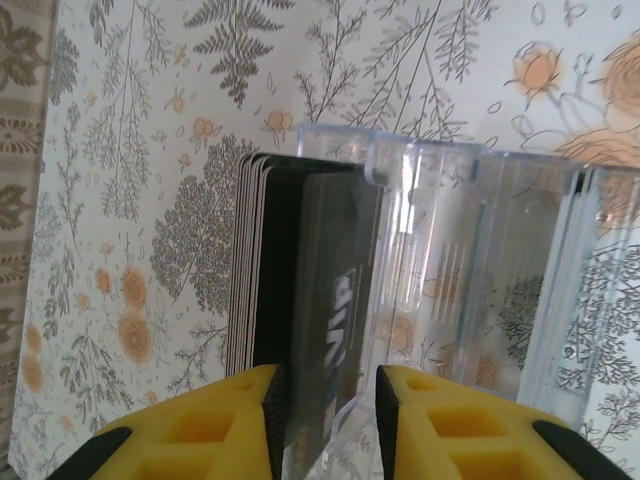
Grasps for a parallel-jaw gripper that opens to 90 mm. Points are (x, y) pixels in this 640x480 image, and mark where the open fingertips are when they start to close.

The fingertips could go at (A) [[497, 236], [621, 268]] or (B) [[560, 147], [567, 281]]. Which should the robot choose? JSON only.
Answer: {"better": "A", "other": "finger_hits_object"}

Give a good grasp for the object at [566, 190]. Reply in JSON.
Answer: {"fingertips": [[506, 266], [601, 283]]}

